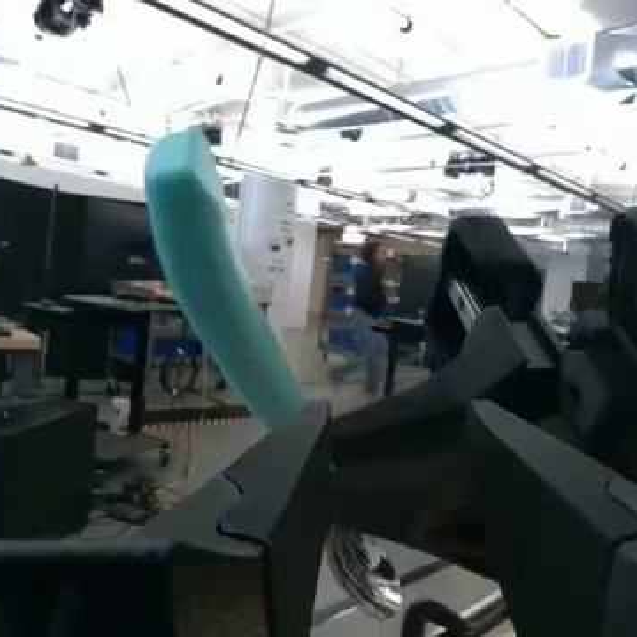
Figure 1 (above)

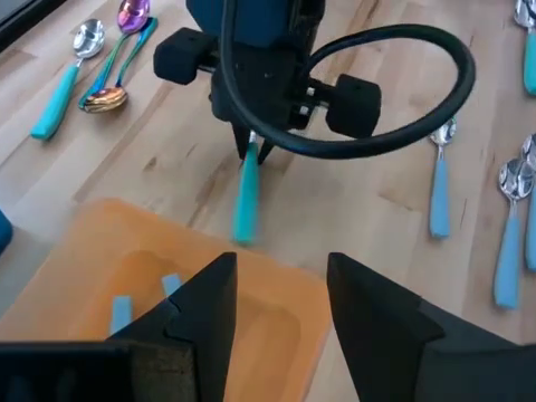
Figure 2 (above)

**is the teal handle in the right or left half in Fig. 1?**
Left.

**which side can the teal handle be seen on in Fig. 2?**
Left.

